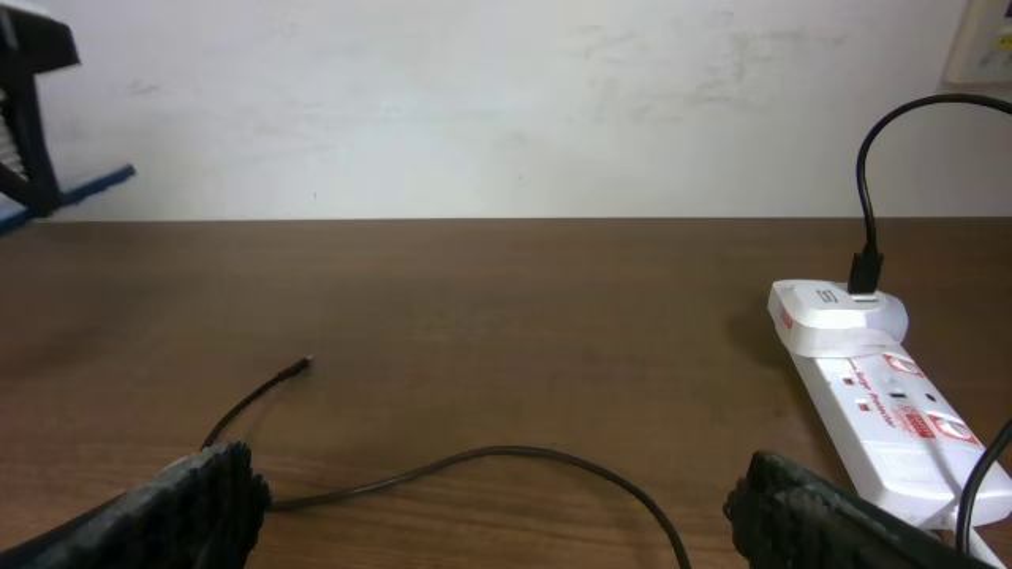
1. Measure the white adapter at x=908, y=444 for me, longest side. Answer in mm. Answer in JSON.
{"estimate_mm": 155}
